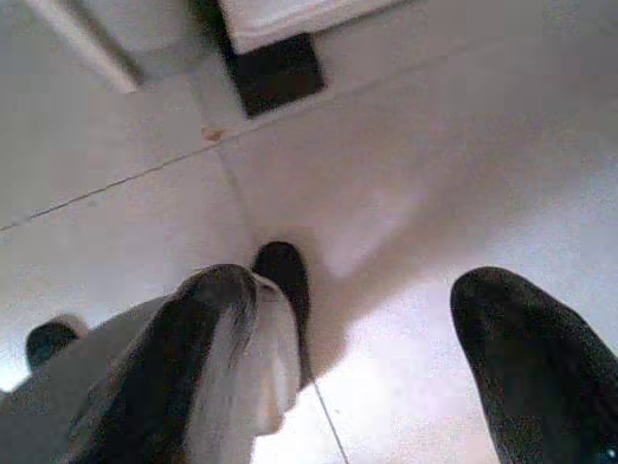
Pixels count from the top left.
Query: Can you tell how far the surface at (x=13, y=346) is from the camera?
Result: around 24.1 in
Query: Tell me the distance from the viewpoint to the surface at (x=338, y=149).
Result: around 25.0 in
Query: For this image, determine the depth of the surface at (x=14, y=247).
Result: around 24.4 in
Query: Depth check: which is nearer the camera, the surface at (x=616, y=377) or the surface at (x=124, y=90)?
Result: the surface at (x=616, y=377)
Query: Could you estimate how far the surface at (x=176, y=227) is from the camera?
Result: around 24.6 in
